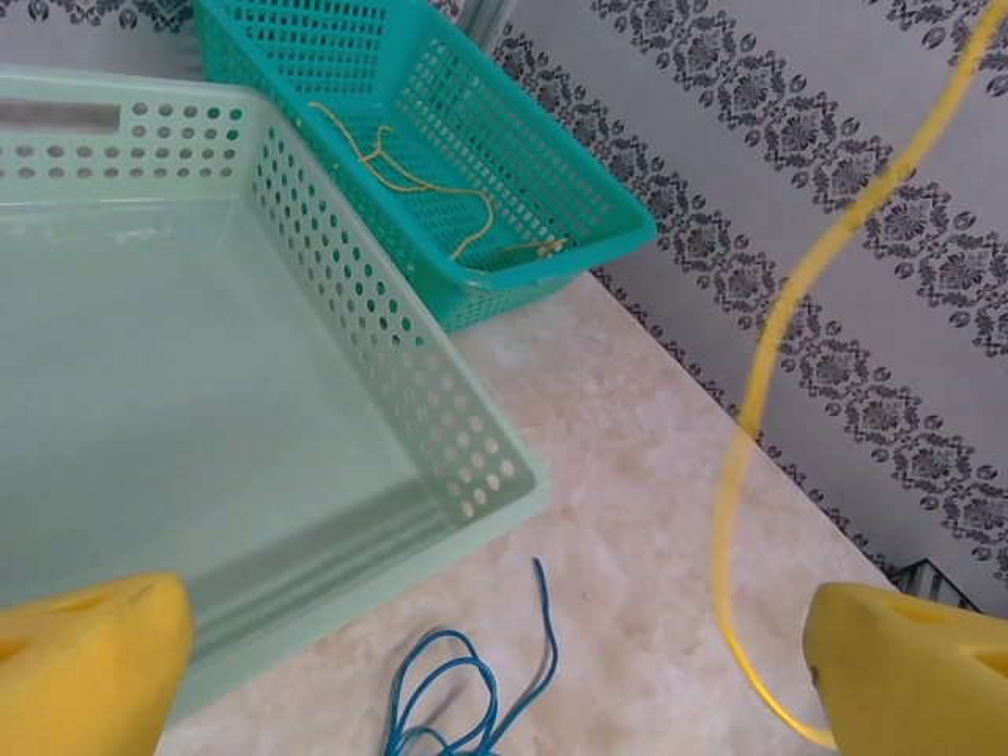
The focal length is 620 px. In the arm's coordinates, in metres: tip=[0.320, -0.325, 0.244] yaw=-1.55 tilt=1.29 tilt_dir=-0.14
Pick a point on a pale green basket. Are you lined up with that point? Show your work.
Pale green basket: pixel (240, 410)
Going straight down, the gripper lands: below the image
Offset right in the image ≈ -0.051 m
Offset up in the image ≈ 0.196 m
Image right, in the arm's axes = (cos(yaw), sin(yaw)) = (cos(-1.55), sin(-1.55)) = (0.021, -1.000)
Image up, in the arm's axes = (-sin(yaw), cos(yaw)) = (1.000, 0.021)
Move = offset right * image right + offset up * image up = -0.051 * (0.021, -1.000) + 0.196 * (1.000, 0.021) = (0.195, 0.055) m
Goal = tip + move = (0.320, -0.325) + (0.195, 0.055) = (0.515, -0.270) m
Distance to move = sqrt(0.195^2 + 0.055^2) = 0.203 m
Lined up (within 0.02 m)? 0.203 >= 0.02, so no
